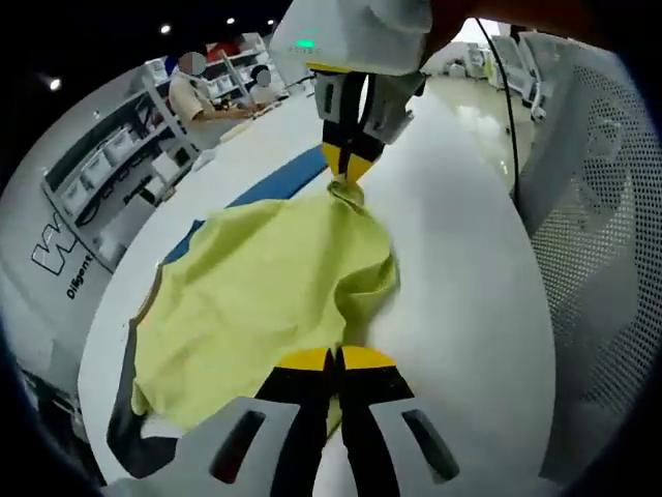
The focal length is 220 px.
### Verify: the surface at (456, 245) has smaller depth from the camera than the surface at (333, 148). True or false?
True.

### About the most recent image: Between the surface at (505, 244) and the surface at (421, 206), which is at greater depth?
The surface at (421, 206).

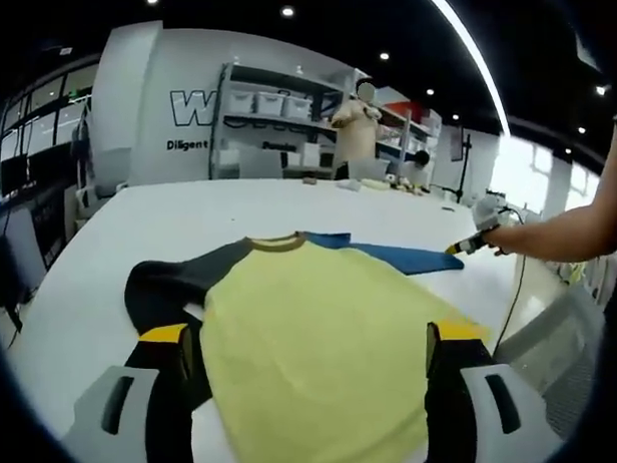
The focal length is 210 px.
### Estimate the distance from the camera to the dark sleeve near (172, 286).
About 9.5 inches.

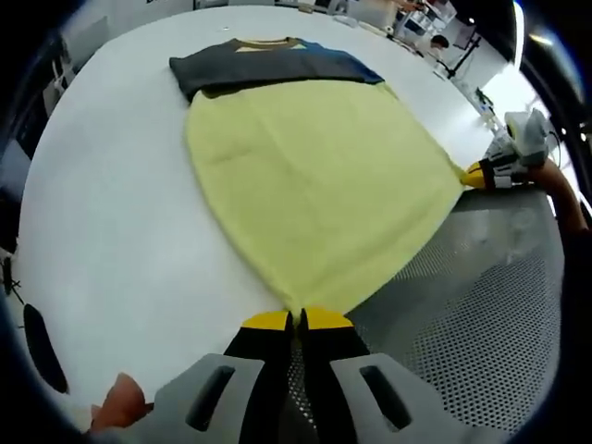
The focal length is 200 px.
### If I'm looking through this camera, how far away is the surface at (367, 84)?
About 10.6 inches.

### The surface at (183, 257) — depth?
About 4.5 inches.

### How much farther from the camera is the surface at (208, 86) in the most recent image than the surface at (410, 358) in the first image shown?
2.1 inches.

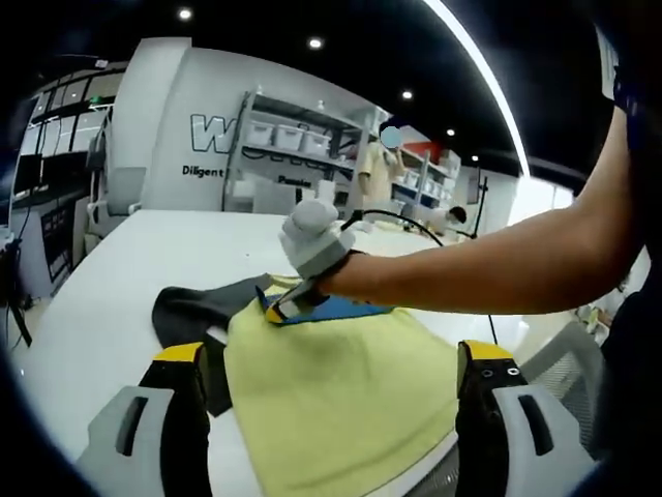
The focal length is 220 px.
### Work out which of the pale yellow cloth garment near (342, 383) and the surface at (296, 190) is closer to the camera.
The pale yellow cloth garment near (342, 383).

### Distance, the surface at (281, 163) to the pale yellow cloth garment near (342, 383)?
About 113.5 inches.

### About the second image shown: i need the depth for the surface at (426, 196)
About 58.9 inches.

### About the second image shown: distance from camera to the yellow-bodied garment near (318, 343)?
About 8.5 inches.

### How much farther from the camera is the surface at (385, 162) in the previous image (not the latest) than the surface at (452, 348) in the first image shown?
3.6 inches.

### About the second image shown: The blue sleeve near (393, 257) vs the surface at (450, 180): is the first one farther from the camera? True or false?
False.

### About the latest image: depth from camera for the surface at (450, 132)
About 160.4 inches.

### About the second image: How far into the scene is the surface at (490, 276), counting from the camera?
About 15.6 inches.

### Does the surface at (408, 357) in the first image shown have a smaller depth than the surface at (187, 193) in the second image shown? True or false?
True.

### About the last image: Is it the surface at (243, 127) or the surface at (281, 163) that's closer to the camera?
The surface at (243, 127).

